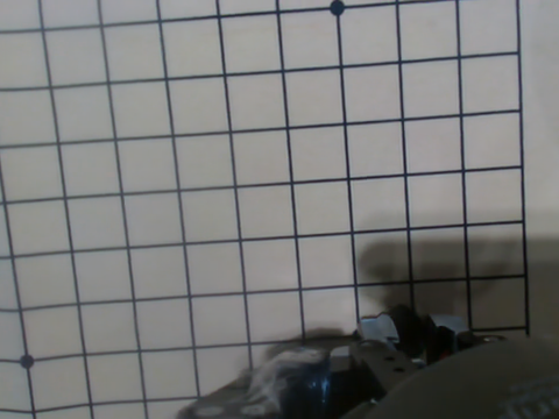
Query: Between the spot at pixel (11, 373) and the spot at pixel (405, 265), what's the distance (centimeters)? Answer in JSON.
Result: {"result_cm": 17.8}
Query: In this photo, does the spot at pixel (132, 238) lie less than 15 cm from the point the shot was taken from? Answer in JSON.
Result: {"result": false}
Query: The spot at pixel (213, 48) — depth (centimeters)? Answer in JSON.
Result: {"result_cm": 21.7}
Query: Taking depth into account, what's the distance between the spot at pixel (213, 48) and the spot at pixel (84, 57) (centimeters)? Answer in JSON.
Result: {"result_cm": 5.3}
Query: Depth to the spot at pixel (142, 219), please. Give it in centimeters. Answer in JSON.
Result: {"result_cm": 22.8}
